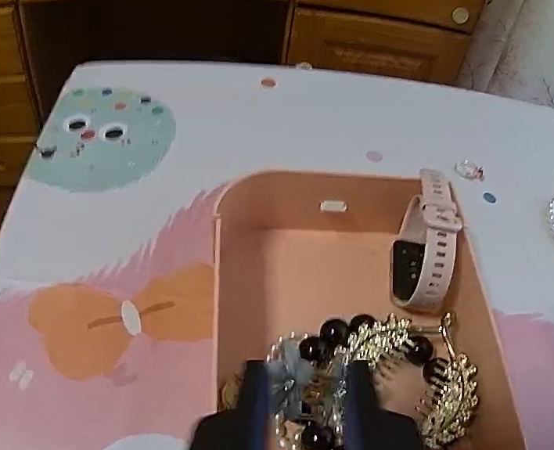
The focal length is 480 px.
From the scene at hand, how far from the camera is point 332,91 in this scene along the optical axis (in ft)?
1.294

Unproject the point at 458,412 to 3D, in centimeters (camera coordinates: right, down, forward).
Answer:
(8.4, 8.6, 19.9)

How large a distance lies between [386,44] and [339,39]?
0.085 m

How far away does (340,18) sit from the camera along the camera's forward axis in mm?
777

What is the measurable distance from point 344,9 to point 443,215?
648 millimetres

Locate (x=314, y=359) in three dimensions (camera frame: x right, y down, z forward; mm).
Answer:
(18, 63, 220)

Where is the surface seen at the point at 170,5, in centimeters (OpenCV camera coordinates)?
(-19.2, -39.3, 78.3)

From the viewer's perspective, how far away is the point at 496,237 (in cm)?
30.5

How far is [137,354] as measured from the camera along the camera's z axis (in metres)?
0.229

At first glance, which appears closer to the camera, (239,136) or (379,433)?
(379,433)

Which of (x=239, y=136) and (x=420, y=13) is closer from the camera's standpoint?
(x=239, y=136)

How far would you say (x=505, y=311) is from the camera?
265 millimetres

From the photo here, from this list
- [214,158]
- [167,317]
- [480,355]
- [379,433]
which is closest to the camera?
[379,433]

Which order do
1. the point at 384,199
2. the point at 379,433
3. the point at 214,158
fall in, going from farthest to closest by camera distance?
the point at 214,158 → the point at 384,199 → the point at 379,433

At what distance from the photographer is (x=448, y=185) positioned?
0.840ft

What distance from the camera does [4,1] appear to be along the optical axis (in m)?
0.705

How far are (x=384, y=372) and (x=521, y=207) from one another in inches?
7.23

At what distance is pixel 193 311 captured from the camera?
24.7cm

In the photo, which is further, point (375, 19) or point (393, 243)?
point (375, 19)

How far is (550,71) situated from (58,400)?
0.704 m

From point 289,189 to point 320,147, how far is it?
9.4 cm

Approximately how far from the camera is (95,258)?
263mm

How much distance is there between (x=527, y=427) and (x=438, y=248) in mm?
112
